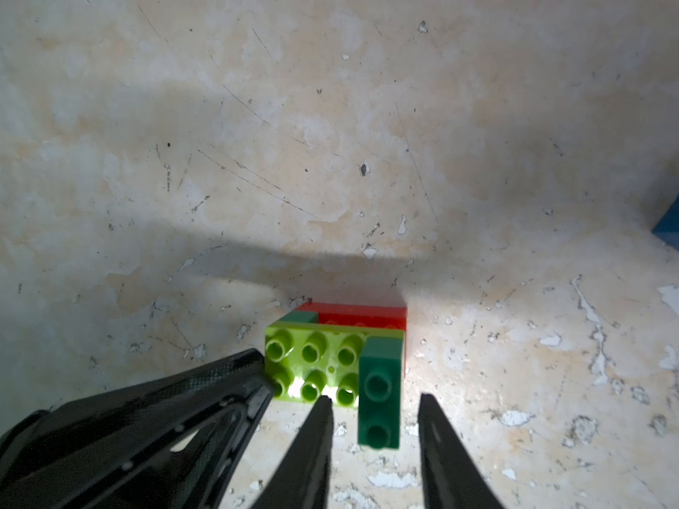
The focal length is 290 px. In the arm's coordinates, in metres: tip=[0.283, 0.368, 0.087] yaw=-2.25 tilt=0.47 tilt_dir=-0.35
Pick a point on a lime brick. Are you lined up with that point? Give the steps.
Lime brick: pixel (313, 366)
Spot straight below the gripper: (370, 402)
Error right in the image ≈ -0.027 m
Error up in the image ≈ 0.003 m
Image right, in the arm's axes = (cos(yaw), sin(yaw)) = (cos(-2.25), sin(-2.25)) = (-0.628, -0.778)
Image up, in the arm's axes = (-sin(yaw), cos(yaw)) = (0.778, -0.628)
Move = error right × image right + error up × image up = -0.027 × (-0.628, -0.778) + 0.003 × (0.778, -0.628) = (0.019, 0.019) m
Goal = tip + move = (0.283, 0.368) + (0.019, 0.019) = (0.302, 0.387) m
Distance to move = √(0.019² + 0.019²) = 0.027 m
Lined up (within 0.02 m)? 0.027 ≥ 0.02, so no
